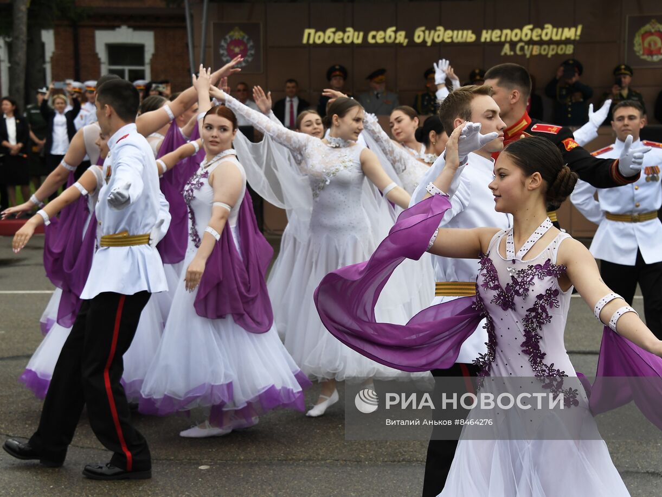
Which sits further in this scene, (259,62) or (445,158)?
(259,62)

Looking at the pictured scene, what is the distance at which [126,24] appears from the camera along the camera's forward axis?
32168 mm

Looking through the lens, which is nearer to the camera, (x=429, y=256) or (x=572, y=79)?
(x=429, y=256)

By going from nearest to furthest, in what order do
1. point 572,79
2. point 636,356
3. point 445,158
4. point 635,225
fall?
point 636,356 → point 445,158 → point 635,225 → point 572,79

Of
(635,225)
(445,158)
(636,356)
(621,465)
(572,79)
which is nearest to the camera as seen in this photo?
(636,356)

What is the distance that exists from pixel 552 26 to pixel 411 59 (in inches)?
105

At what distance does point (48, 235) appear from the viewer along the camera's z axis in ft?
21.0

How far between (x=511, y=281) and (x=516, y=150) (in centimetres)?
49

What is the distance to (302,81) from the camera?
17.7 metres

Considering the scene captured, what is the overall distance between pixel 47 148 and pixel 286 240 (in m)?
11.1

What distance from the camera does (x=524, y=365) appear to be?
3.52 m

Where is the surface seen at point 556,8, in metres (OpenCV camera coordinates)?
(4.12, -4.40, 17.21)

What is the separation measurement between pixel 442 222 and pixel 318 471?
1705mm

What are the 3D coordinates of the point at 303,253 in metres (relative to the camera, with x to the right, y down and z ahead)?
(-0.20, 0.04, 6.92)

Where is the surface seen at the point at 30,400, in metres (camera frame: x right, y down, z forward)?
(-2.06, 1.04, 6.50)

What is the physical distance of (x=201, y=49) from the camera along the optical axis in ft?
48.2

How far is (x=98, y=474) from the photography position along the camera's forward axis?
4948 mm

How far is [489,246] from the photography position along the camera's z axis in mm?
3655

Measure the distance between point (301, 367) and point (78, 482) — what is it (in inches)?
76.0

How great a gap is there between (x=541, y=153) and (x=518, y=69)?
1275 mm

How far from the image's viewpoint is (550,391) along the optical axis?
345cm

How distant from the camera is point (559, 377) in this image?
3.45 m

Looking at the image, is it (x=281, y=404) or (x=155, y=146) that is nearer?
(x=281, y=404)
